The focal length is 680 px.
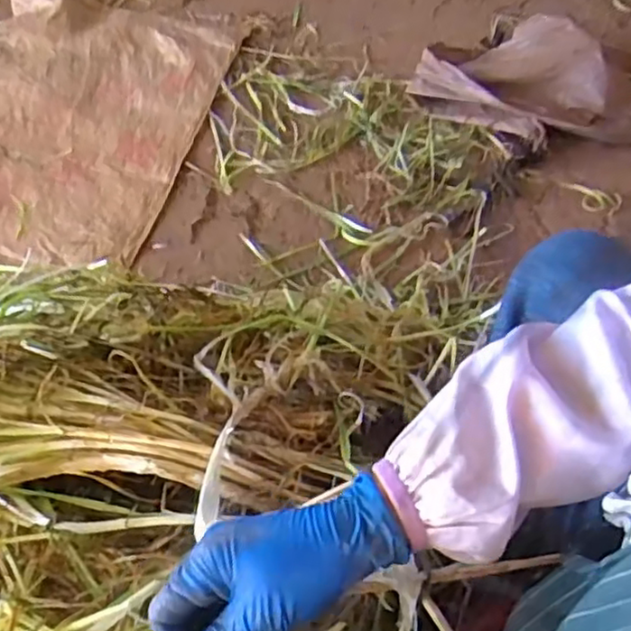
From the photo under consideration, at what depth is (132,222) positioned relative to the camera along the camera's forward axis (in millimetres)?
1156

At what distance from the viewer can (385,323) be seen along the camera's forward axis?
66.0 centimetres

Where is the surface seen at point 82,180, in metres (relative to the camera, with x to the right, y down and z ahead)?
(-0.414, -0.240, 1.233)

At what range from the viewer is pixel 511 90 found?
1269 millimetres

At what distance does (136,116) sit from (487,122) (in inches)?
25.99

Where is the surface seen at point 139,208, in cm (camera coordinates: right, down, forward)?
(-30.0, -18.0, 117.6)

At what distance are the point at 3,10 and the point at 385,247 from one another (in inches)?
43.30

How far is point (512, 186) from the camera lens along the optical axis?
3.874 feet

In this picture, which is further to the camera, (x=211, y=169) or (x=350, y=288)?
(x=211, y=169)

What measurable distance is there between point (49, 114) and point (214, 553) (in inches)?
47.98

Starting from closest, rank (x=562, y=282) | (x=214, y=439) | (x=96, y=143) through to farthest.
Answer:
(x=214, y=439)
(x=562, y=282)
(x=96, y=143)

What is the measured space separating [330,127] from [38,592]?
1.025 m

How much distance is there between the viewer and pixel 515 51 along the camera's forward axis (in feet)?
4.302

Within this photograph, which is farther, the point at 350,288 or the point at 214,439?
the point at 350,288

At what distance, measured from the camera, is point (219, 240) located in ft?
3.696

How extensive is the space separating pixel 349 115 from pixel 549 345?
38.88 inches

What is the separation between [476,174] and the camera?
1197 mm

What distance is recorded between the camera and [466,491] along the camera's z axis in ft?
1.087

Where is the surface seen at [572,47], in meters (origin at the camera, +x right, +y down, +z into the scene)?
(0.472, -0.489, 1.264)

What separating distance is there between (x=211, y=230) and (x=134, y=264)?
0.459 ft

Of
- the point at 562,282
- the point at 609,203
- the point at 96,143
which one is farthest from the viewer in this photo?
the point at 96,143

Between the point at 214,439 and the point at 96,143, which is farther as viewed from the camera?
the point at 96,143

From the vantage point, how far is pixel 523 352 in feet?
1.195
